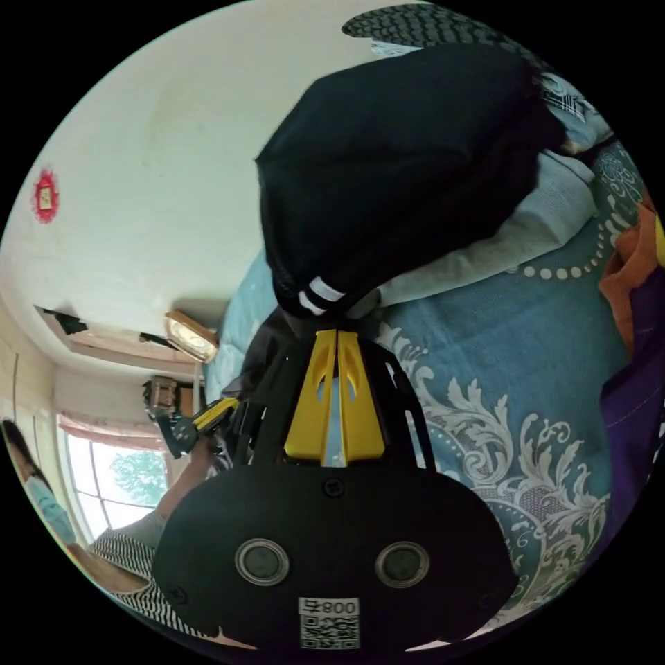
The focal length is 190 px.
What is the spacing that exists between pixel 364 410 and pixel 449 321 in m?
0.121

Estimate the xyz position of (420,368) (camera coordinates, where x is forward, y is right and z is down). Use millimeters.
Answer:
(161, 75, 27)

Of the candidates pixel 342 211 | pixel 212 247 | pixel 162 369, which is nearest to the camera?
pixel 342 211

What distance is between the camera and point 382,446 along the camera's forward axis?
0.198 ft

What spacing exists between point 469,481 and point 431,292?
161 millimetres

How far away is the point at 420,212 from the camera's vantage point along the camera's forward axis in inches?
3.92

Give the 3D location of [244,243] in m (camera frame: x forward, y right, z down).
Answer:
(0.550, -0.298, -0.310)

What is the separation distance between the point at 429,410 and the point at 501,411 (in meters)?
0.060

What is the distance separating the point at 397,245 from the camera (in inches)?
4.82

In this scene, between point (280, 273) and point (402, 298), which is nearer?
point (280, 273)

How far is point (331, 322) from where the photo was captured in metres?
0.192

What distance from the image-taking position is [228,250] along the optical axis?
56.2 cm

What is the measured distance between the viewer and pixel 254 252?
0.588m

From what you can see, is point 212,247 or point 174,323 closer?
point 212,247

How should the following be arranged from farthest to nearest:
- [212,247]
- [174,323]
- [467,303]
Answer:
[174,323] → [212,247] → [467,303]

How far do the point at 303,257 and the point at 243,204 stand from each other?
507 millimetres

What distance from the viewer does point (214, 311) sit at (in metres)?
0.836

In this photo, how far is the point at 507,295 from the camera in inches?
4.41

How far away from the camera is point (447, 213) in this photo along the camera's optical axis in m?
0.099

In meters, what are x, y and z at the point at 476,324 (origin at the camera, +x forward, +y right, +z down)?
(0.130, 0.111, -0.011)

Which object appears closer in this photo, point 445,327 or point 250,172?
point 445,327

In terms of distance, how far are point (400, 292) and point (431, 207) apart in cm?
8.2

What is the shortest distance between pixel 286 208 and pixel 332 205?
3.9cm
